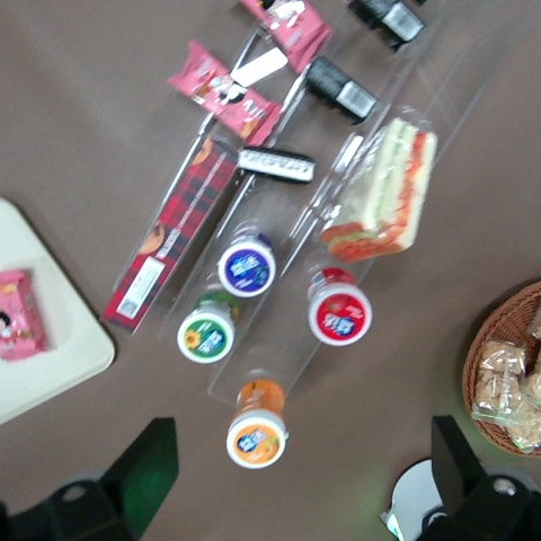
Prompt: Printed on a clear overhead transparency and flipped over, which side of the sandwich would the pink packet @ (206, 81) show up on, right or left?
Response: right

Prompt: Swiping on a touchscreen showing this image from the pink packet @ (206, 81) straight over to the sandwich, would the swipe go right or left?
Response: right

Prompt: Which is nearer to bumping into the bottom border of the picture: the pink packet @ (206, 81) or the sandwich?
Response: the sandwich

